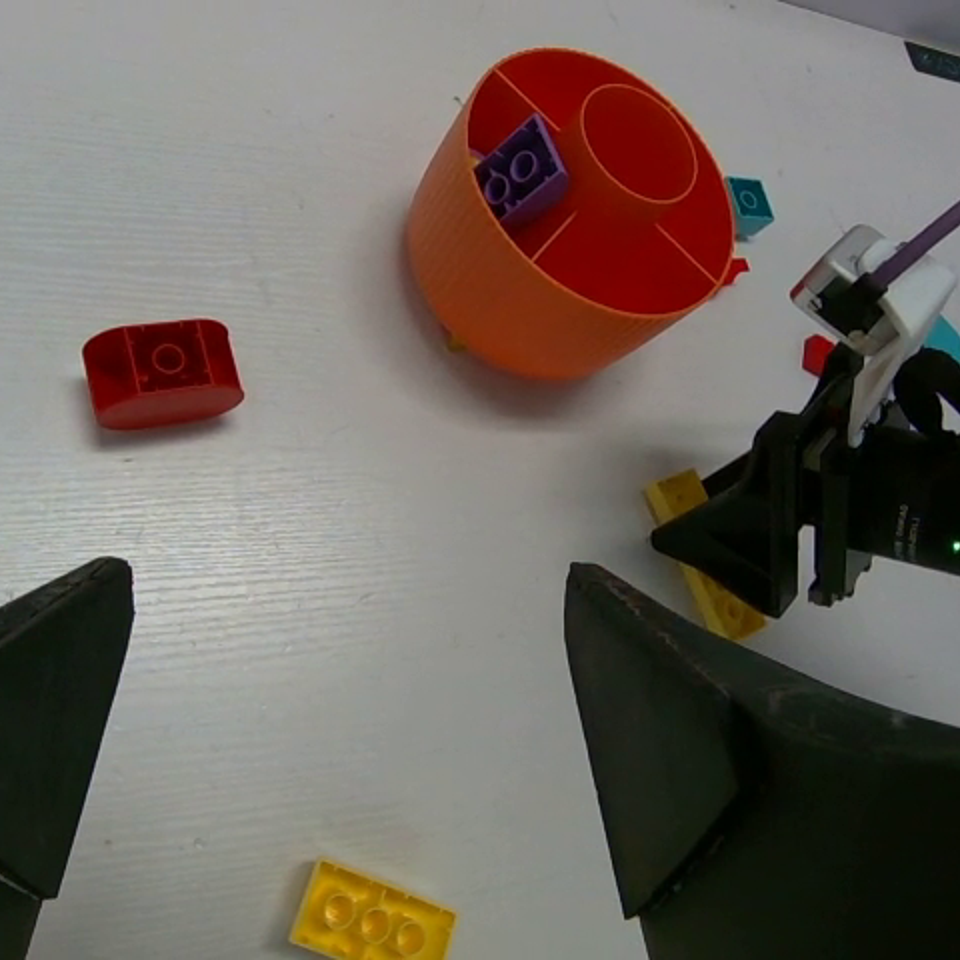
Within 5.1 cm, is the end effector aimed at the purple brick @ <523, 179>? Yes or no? no
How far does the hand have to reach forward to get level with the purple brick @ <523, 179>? 24.9 cm
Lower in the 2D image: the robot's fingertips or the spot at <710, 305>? the robot's fingertips
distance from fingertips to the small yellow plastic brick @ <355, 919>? 21.8 cm
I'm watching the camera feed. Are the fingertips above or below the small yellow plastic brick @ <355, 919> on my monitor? above
